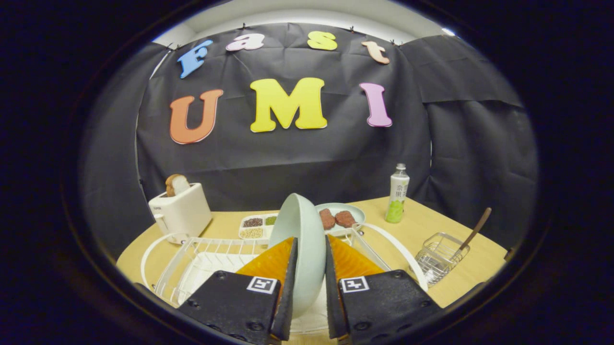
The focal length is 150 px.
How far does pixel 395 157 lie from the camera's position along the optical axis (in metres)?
0.768

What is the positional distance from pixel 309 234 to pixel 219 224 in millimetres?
508

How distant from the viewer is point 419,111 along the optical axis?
0.730 m

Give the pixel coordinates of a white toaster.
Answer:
(181, 212)

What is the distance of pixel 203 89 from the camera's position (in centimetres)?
49.8

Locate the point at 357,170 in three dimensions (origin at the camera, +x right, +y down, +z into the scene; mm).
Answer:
(227, -32, 737)

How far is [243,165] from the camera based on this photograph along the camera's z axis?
24.85 inches

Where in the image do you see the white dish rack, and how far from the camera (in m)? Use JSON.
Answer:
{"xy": [201, 261], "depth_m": 0.246}

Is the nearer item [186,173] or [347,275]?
[347,275]

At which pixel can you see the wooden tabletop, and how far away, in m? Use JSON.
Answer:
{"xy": [422, 225], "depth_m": 0.397}

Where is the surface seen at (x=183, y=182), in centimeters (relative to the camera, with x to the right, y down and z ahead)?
(-40.7, 2.3, 36.2)

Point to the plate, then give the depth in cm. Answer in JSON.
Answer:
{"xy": [303, 249], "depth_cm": 10.0}

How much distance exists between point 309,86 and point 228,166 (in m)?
0.566

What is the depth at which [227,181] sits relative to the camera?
0.630 metres

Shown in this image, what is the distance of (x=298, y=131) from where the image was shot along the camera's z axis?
0.650 m

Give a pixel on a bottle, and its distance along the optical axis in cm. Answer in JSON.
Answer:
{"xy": [397, 194], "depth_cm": 41.8}

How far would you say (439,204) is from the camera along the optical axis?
0.748 meters

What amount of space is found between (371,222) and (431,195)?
710 mm

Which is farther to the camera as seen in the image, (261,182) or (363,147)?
(363,147)

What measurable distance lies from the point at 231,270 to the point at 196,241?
0.120 metres

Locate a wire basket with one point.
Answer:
[439, 256]

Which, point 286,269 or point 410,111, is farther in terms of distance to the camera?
point 410,111

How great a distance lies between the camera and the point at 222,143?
59.2 cm
